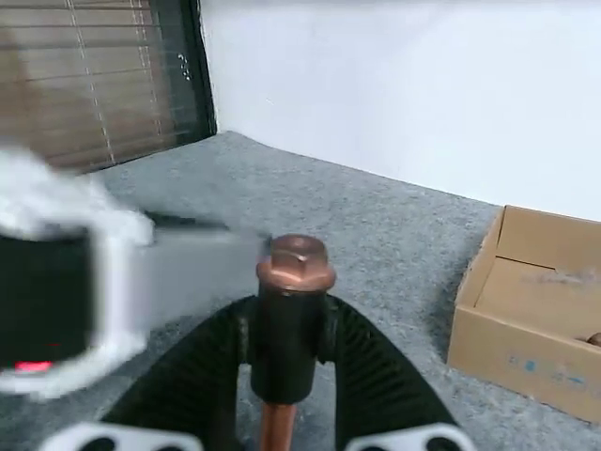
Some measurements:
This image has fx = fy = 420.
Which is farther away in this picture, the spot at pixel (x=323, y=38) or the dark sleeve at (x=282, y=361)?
The spot at pixel (x=323, y=38).

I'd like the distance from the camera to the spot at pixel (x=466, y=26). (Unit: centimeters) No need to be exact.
About 43 cm.

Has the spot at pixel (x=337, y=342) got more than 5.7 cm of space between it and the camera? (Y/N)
Y.

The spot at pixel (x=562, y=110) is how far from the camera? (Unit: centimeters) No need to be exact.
About 40 cm.

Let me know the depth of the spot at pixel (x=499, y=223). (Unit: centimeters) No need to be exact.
About 35 cm.

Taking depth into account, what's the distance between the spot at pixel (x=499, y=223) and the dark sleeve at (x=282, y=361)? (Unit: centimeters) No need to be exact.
About 29 cm.

